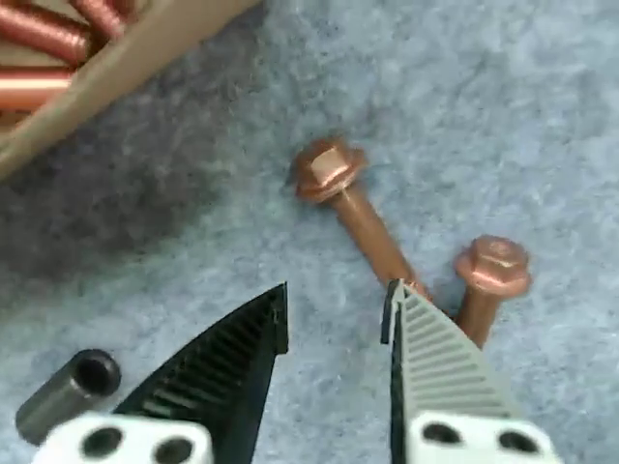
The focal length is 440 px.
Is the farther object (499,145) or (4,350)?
(4,350)

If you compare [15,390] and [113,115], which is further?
[15,390]

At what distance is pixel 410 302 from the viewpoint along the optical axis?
0.365ft

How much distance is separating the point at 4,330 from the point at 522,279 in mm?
161

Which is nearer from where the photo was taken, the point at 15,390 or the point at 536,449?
the point at 536,449

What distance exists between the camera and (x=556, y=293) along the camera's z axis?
0.444ft

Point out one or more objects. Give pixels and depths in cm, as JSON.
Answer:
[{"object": "black sleeve", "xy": [67, 394], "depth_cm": 13.7}, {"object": "copper bolt", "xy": [358, 207], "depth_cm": 11.8}]

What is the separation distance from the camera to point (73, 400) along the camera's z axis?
0.137 meters

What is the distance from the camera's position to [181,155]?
0.119 m

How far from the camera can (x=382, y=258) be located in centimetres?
12.5

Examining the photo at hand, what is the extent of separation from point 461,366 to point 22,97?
0.115 metres

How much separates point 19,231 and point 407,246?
0.375 ft

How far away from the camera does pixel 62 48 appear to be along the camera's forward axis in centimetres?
9.8

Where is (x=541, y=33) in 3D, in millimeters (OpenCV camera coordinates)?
(57, -49, 108)

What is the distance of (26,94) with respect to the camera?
10.1cm

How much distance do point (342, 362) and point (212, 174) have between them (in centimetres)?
7.6

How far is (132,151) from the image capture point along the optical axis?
119 mm

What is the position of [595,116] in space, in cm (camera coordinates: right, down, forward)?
(7.6, -3.0, 11.6)
